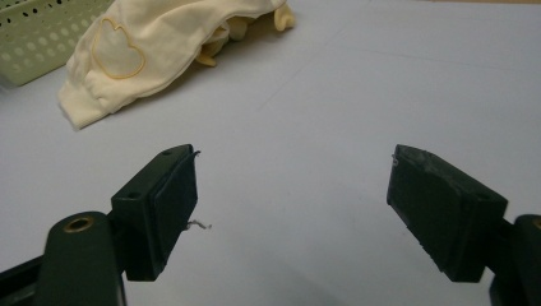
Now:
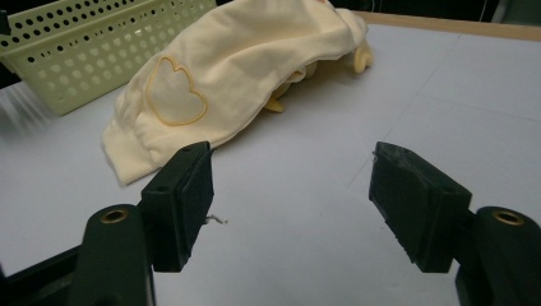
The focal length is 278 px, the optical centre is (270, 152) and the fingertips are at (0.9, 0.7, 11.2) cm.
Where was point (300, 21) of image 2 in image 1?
out of view
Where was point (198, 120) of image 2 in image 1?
[139, 72]
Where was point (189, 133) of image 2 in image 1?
[132, 83]
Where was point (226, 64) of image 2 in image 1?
[158, 22]
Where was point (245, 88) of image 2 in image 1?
[176, 42]
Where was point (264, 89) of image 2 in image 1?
[193, 43]
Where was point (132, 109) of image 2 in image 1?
[81, 67]
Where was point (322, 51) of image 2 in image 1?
[238, 8]
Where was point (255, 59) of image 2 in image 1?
[182, 17]
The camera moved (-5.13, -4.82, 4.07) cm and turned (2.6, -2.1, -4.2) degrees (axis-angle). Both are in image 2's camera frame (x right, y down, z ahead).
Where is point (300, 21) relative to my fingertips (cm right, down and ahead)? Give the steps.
Same point in image 1: out of view, so can't triangulate
Estimated depth ≈ 26.2 cm
Right of the camera ≈ 2.9 cm
Down from the camera ≈ -12.5 cm
From the fingertips = (right, down, depth) - fingertips = (2.9, -12.5, 26.2) - (0.9, 0.7, 11.2) = (2.0, -13.2, 15.0) cm
If I closed now, would that point be between the fingertips? no
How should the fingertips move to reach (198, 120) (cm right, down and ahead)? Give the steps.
Same point in image 1: (139, 72)
Lens distortion: small
With the camera's turn undone = (139, 72) rotated by (-2.6, 2.1, 4.2) degrees = (158, 78)
Shift in y = 78 - 120 = -42 px
Pixels from centre = 78 - 152 = -74 px
Depth = (focal length · move down - pixels from centre · move ahead) / shift = (278 · (-4.82) - (-74) · 4.07) / (-42) = (-1339.96 - (-301.18)) / (-42) = -1038.78 / (-42) = 24.7 cm
Right of the camera = (x - centre x) · depth / focal length = (198 - 270) · 24.7 / 278 = -6.4 cm
Down from the camera = (y - centre y) · depth / focal length = (120 - 152) · 24.7 / 278 = -2.8 cm
From the fingertips = (right, down, depth) - fingertips = (-6.4, -2.8, 24.7) - (0.9, 0.7, 11.2) = (-7.3, -3.5, 13.5) cm
If I closed now, would that point be between the fingertips? no
